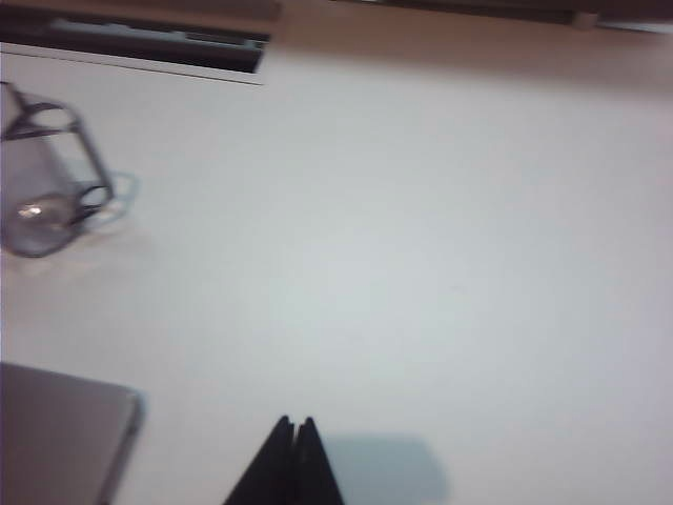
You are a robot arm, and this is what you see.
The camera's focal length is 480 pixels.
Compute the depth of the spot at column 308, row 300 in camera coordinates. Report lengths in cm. 33.0 cm
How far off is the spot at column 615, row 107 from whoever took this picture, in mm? 432 mm
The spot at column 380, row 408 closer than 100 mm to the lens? no
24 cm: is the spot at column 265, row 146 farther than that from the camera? yes
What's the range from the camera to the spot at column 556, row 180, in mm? 386 mm
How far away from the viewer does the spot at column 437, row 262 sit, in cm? 34.6 cm
